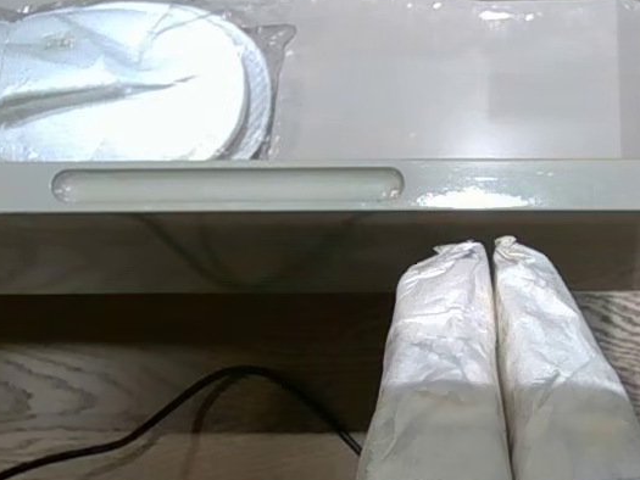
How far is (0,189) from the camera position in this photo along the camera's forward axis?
0.297 metres

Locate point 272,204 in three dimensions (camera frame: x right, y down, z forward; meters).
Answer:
(-0.015, -0.012, 0.281)

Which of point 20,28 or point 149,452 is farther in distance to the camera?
point 149,452

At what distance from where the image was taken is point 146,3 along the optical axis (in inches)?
19.43

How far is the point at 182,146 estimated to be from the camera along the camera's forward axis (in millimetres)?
468

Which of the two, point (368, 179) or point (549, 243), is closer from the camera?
point (368, 179)

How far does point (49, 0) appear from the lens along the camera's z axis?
53.9 centimetres

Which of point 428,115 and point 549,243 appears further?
point 428,115

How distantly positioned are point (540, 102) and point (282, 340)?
0.467m

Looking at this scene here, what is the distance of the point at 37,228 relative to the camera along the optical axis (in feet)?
1.053

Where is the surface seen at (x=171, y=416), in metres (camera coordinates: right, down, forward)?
(-0.158, 0.193, 0.861)

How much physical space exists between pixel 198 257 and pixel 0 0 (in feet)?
0.903

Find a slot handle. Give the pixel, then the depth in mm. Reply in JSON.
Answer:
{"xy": [228, 187], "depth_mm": 286}

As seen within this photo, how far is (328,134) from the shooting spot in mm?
490

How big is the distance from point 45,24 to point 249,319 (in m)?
0.438

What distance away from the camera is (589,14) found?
48.1 centimetres

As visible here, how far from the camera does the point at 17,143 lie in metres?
0.484

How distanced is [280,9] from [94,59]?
0.118 m
